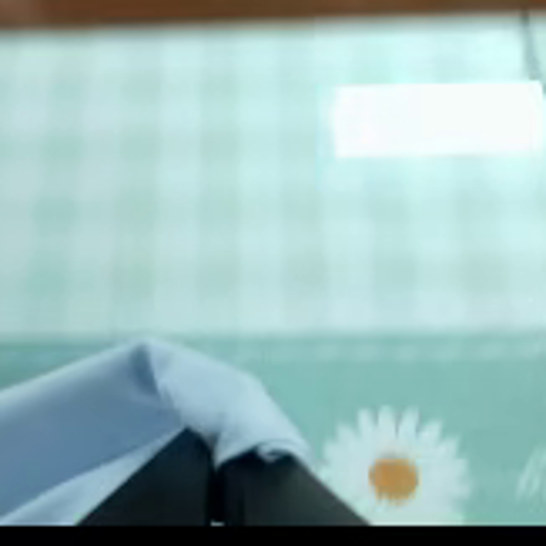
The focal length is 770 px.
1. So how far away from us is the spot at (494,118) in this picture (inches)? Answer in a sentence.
The camera sees the spot at (494,118) at a depth of 30.0 in.
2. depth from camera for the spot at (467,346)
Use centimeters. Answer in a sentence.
The spot at (467,346) has a depth from the camera of 65.4 cm.
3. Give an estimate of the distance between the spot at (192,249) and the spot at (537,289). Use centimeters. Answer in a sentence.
From the spot at (192,249) to the spot at (537,289) it is 30.1 cm.
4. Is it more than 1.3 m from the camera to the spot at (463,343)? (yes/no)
No.
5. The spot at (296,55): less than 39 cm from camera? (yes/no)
No.
